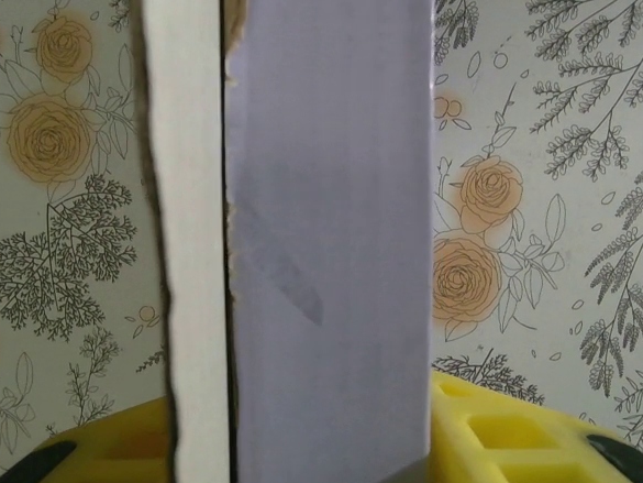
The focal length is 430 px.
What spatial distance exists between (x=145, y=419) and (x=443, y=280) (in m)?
0.14

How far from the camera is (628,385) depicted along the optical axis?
0.618 ft

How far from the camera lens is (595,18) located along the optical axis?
0.582 ft

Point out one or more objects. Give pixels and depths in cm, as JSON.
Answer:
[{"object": "lavender panel", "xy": [329, 247], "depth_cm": 5.5}]

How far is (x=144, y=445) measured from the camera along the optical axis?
0.235 feet

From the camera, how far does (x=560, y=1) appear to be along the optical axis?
0.582 feet

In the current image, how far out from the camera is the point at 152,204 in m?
0.19

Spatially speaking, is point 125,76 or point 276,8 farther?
point 125,76

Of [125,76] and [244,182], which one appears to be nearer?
[244,182]

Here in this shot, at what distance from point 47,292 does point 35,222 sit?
0.107ft

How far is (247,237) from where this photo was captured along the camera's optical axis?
0.05m

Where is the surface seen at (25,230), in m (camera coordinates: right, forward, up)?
(-0.138, 0.198, 0.005)

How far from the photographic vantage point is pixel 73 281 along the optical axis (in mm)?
198

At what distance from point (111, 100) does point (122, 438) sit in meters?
0.17

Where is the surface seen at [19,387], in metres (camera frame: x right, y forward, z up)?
(-0.145, 0.204, -0.070)

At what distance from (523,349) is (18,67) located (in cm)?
26.1

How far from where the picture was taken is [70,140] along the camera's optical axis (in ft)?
0.63

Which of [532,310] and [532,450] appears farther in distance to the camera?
[532,310]
